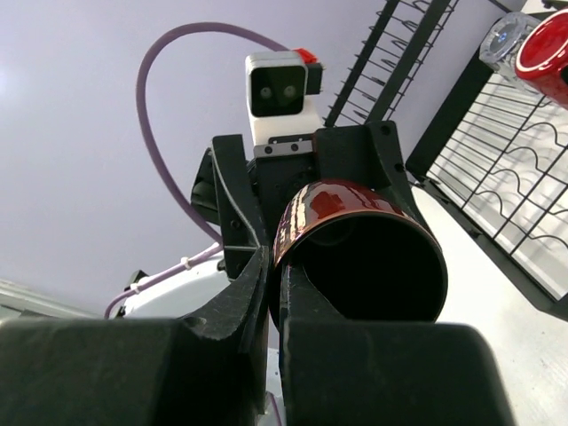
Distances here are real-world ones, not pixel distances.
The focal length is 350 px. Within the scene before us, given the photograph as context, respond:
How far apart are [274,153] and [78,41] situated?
59.4 cm

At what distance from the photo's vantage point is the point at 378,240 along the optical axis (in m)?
0.17

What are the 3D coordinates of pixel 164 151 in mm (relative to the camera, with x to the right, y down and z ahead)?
(-260, -123, 715)

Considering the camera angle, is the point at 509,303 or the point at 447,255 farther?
the point at 447,255

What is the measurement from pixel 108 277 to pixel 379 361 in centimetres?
93.5

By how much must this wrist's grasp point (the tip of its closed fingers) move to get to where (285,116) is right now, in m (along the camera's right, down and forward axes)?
(0.001, -0.091, 0.117)

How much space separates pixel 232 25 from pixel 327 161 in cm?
49.8

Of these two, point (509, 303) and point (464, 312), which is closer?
point (509, 303)

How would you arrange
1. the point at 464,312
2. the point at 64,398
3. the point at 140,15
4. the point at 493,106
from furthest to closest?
the point at 140,15 > the point at 493,106 > the point at 464,312 > the point at 64,398

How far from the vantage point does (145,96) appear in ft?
2.20

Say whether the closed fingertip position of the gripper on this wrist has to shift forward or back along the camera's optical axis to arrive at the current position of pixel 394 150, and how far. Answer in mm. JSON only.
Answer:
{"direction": "forward", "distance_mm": 96}

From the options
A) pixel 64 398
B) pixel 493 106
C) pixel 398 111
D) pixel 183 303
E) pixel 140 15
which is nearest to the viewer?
pixel 64 398

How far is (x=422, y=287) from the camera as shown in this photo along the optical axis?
5.64 inches

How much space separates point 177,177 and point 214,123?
0.463 feet

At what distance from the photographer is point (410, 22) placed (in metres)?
0.53

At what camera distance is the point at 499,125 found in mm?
533

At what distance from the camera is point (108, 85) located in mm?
660

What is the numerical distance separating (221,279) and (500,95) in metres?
0.52

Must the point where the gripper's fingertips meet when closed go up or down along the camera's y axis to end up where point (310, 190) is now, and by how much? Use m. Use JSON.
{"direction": "up", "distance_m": 0.028}

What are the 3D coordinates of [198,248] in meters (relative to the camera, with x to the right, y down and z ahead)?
(-0.213, 0.085, 0.803)

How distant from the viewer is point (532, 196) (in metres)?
0.43

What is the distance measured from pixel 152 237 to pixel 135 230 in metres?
0.04

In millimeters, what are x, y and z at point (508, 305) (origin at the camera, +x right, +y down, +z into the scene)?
(270, 118, 428)

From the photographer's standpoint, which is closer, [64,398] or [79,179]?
[64,398]

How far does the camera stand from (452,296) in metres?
0.52

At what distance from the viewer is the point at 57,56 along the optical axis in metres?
0.64

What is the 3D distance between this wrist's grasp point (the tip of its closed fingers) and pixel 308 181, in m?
0.12
